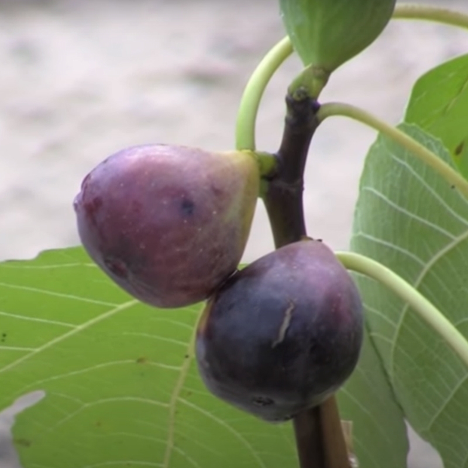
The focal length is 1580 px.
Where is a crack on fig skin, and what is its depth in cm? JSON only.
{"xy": [284, 324], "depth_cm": 38.6}
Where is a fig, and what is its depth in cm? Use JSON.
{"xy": [168, 220], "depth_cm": 38.2}
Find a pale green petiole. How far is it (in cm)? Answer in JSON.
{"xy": [257, 93], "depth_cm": 43.1}
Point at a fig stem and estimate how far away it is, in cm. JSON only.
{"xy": [288, 231], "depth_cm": 42.2}
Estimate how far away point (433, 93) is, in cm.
54.6
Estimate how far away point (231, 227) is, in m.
0.393
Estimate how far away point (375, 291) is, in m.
0.543
